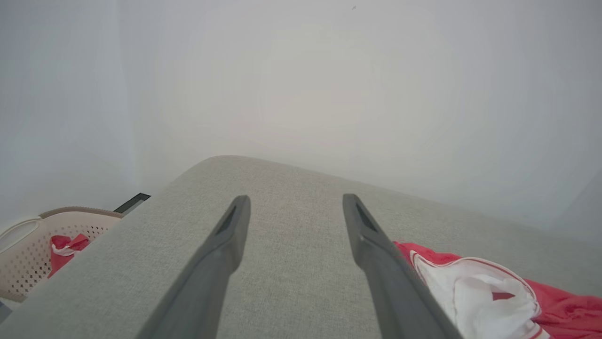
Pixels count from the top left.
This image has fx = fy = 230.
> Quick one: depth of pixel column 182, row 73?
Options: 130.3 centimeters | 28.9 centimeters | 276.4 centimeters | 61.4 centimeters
61.4 centimeters
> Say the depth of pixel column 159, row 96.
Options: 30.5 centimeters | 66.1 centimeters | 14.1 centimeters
66.1 centimeters
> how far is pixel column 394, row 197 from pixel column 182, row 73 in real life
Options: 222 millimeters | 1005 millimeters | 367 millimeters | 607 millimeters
607 millimeters
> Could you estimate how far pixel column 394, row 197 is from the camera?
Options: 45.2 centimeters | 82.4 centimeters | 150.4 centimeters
45.2 centimeters
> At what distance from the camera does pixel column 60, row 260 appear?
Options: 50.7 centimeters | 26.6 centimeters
50.7 centimeters
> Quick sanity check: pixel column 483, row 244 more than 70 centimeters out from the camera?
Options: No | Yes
No
